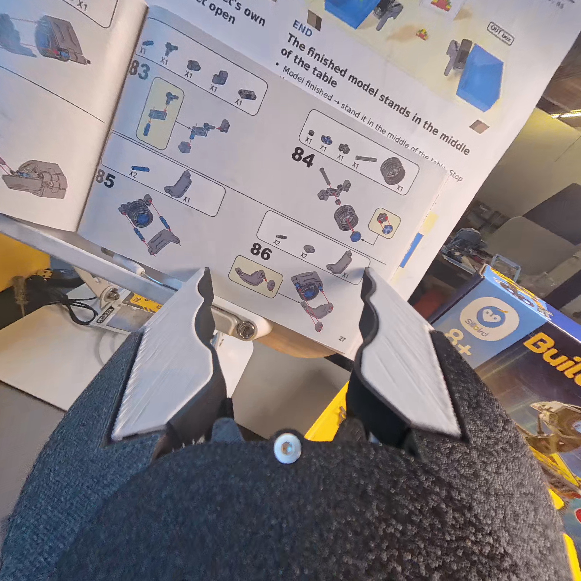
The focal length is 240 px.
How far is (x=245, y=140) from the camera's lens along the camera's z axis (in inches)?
5.44

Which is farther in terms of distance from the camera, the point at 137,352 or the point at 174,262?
the point at 174,262

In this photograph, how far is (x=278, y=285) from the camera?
0.16 metres

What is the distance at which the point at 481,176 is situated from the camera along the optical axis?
150mm

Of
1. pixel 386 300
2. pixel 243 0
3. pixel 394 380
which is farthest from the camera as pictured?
pixel 243 0

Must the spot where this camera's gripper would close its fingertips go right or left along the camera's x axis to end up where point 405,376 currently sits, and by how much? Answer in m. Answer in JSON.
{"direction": "right", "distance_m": 0.034}

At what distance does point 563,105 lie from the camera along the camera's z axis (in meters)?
2.94

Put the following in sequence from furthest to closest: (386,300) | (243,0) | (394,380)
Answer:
(243,0)
(386,300)
(394,380)

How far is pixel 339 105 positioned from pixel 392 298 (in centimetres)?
11.8

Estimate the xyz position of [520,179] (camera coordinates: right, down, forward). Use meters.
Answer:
(2.815, -1.358, 2.986)

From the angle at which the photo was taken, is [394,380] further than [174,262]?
No

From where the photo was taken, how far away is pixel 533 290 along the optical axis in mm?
1353

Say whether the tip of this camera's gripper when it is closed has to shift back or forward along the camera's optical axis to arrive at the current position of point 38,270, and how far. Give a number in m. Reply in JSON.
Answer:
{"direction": "forward", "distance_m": 0.135}

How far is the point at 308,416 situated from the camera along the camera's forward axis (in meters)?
0.30

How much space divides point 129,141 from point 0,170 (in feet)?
0.20

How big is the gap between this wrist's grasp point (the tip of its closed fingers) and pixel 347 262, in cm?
3.7

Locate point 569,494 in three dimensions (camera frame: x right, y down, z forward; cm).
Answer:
(27.1, 19.9, 23.7)

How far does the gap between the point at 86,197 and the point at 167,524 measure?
16.6 cm

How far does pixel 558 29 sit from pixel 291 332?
9.30 inches

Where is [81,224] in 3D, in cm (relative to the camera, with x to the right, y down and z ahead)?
(-12.1, -3.8, 14.1)

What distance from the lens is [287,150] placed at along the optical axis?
14.1 centimetres

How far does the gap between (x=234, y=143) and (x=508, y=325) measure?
0.29 metres

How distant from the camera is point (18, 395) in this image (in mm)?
209

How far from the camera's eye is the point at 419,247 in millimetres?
157

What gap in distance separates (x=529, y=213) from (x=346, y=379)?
1494 mm

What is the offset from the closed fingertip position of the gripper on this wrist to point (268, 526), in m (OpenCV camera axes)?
(-0.004, 0.055, -0.111)
